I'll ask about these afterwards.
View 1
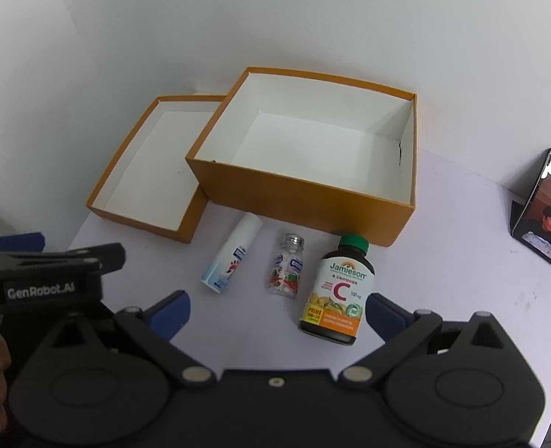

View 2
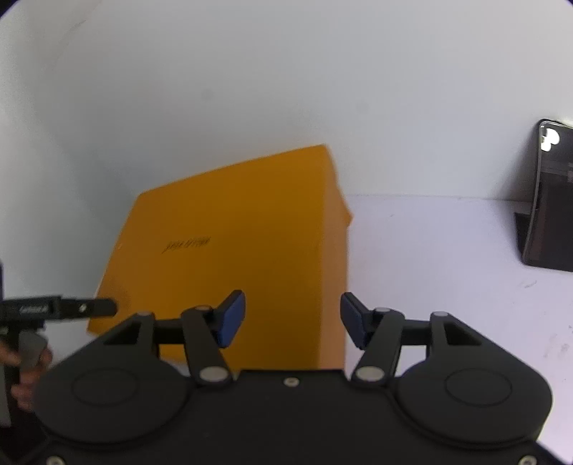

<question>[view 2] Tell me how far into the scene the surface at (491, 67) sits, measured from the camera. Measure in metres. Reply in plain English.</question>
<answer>It's 0.212 m away.</answer>
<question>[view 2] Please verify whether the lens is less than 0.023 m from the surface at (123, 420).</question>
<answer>No</answer>
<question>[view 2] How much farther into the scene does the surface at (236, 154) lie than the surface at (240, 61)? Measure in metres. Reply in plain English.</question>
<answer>Estimated 0.146 m.</answer>
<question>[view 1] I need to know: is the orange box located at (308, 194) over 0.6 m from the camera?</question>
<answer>No</answer>
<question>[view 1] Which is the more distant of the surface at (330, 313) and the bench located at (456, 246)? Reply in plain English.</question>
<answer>the bench located at (456, 246)</answer>
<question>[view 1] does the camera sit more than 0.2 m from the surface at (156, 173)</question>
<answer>Yes</answer>
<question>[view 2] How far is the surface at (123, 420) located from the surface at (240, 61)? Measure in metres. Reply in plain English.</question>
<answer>It comes to 0.388 m.</answer>
